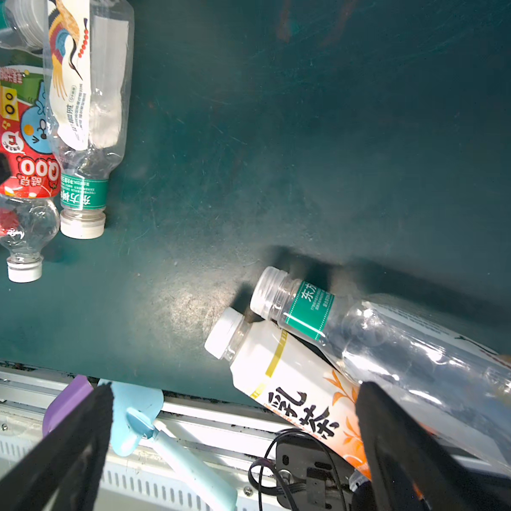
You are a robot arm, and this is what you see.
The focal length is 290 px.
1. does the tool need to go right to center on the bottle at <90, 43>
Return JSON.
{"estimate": false}
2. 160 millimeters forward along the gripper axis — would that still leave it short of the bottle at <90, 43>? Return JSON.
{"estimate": true}
